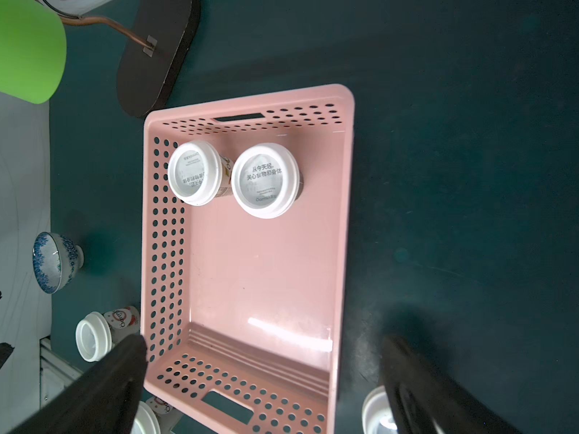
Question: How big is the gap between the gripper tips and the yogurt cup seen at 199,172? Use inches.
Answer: 8.7 inches

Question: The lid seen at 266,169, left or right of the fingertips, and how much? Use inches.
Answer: right by 0.3 inches

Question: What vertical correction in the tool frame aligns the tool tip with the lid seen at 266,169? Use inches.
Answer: up by 0.6 inches

